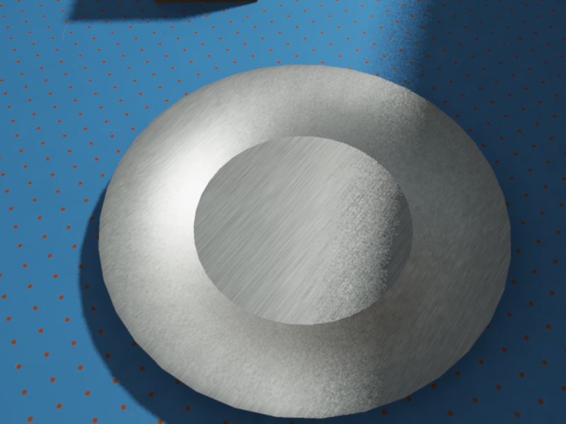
Q: What distance is the surface at (418, 373) from the camera at? Round it.
A: 18 cm
Q: What is the distance between the plate seen at (304, 241) and the surface at (268, 419), measured point to point? Round it.
A: 7 cm
Q: distance camera the plate seen at (304, 241)
Round it.
A: 22 cm
Q: Estimate the camera's range to the surface at (268, 419). Round it.
A: 19 cm
